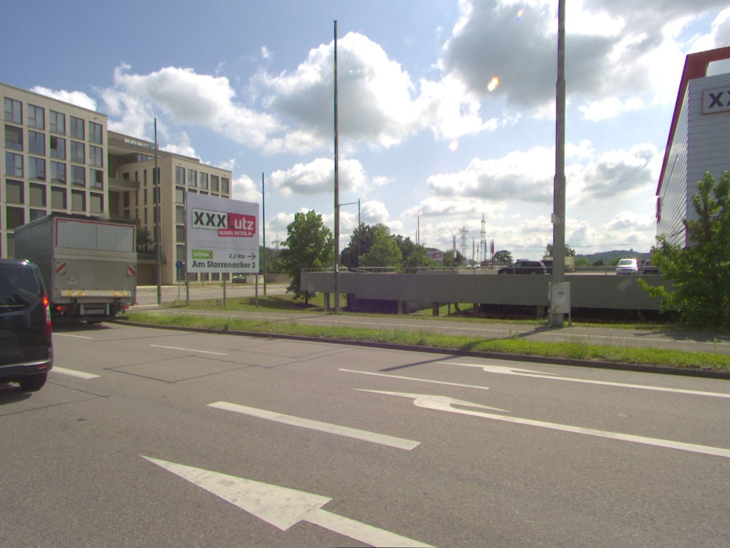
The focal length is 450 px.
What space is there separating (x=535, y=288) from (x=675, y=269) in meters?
6.92

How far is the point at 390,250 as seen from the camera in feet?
169

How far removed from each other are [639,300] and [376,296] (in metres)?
11.7

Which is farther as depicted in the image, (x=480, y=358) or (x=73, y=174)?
(x=73, y=174)

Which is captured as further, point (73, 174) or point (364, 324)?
point (73, 174)

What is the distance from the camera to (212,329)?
14575 millimetres

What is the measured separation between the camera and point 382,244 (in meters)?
52.3

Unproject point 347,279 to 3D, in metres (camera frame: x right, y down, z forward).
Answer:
(-1.14, 0.37, 29.07)

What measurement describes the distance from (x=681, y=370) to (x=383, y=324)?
853 cm

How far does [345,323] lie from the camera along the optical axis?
596 inches

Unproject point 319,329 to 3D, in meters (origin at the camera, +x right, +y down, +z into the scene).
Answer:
(-1.30, 1.52, 12.85)

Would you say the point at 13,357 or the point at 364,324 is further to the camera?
the point at 364,324

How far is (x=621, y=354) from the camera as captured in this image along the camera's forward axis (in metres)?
8.51

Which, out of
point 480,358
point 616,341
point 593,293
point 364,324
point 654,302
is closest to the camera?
point 480,358

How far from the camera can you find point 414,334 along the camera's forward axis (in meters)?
11.1

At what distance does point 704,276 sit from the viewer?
12463 mm

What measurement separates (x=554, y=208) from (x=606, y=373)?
642 cm

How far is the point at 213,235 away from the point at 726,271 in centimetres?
2332

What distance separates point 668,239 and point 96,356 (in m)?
15.3

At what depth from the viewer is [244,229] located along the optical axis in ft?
91.0

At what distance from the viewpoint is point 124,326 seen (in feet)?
55.1

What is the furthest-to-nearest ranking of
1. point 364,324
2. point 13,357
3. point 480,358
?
point 364,324 → point 480,358 → point 13,357

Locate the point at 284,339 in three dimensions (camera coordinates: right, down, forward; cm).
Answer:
(-219, 174, 1237)
